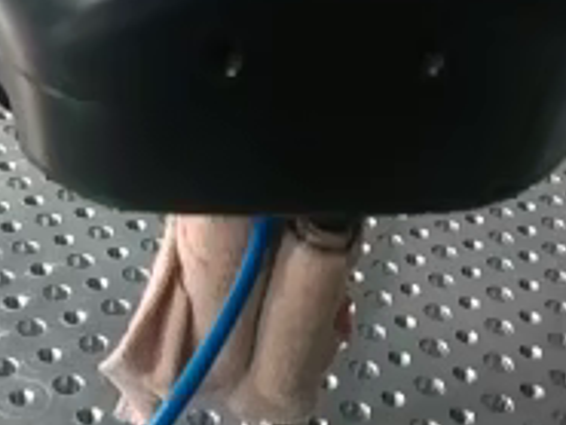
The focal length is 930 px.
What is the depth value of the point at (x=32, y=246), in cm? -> 31.3 cm
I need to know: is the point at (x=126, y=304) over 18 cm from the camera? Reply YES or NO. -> YES
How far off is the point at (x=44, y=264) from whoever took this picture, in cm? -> 30.3 cm
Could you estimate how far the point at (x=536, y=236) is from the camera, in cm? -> 36.9 cm
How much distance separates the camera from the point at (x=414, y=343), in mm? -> 297 mm
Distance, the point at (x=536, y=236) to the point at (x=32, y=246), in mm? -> 191 mm
